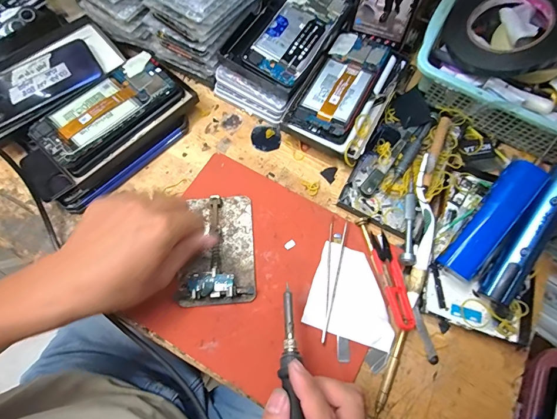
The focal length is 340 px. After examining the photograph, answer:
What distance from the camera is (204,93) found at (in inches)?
17.48

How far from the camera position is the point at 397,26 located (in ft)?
1.382

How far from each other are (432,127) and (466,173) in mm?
69

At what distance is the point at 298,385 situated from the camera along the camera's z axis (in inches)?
10.13

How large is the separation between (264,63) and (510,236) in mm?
326

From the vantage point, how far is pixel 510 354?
1.095 feet

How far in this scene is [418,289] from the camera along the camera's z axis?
340mm

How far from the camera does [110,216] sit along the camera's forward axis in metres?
0.278

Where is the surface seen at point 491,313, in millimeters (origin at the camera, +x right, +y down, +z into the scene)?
(218, 107, 344)

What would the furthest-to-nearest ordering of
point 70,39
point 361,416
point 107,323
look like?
point 107,323, point 70,39, point 361,416

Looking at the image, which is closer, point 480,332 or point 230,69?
point 480,332

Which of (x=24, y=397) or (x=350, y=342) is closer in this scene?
(x=350, y=342)

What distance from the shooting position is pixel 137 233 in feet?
0.897

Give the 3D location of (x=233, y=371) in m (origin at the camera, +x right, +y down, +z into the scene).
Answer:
(-0.043, 0.156, 0.325)

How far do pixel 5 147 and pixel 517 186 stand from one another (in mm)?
558

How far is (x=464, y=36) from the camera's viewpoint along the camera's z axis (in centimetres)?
40.2

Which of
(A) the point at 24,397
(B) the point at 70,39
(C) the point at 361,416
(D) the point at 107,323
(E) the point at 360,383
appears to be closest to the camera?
(C) the point at 361,416

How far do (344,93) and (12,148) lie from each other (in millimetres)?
398

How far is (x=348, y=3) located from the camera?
43.0 cm

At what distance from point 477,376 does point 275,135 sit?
0.337 m

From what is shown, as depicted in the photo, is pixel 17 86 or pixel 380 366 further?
pixel 17 86

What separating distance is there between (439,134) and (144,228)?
13.46 inches

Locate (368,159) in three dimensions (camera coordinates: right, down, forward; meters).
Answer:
(0.108, -0.061, 0.406)
